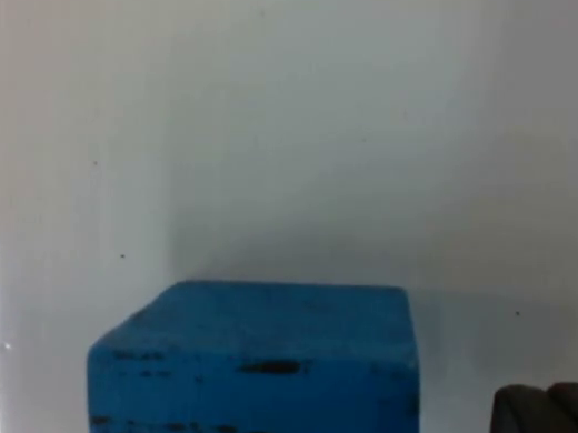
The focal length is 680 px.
1. Estimate the distance between the camera and the blue cube @ x=256, y=393. Reply in plain English.
Estimated at 101 mm.
2. Could you work out the distance between point x=72, y=284 and the blue cube @ x=256, y=393? Reply in plain English.
Close to 74 mm.
3. the depth at point x=357, y=245? Reply in plain English.
I'd estimate 146 mm.
4. Along the viewing direction, how far away is point x=530, y=376? Reply in plain English.
Point x=530, y=376 sits about 143 mm away.
5. Compute the depth of point x=119, y=277 in camera coordinates. Reply in plain English.
Estimated at 157 mm.
6. For this image, is point x=406, y=136 less than 310 mm away from the camera?
yep
7. Work out how far point x=470, y=258 is from the camera's viewpoint. Reply in plain English.
The camera is 143 mm from point x=470, y=258.
